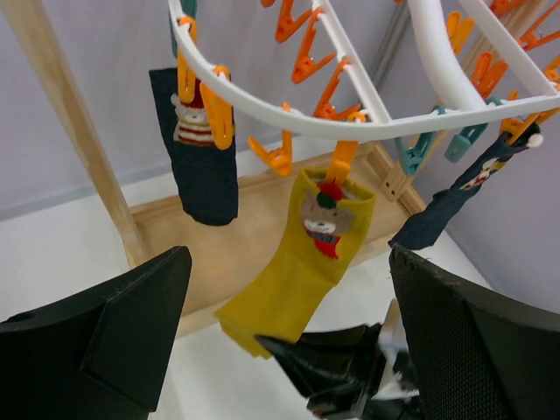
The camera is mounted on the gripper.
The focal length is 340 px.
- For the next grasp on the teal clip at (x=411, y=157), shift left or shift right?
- Right
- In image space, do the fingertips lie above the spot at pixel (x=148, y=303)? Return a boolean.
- True
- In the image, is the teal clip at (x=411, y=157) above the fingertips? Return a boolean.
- True
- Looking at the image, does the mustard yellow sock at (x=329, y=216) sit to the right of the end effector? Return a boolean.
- True
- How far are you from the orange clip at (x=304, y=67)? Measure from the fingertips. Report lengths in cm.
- 23.5 cm
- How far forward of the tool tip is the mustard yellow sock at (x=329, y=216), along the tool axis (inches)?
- 4.1 in
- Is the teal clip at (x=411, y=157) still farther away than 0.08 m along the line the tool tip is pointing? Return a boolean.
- True
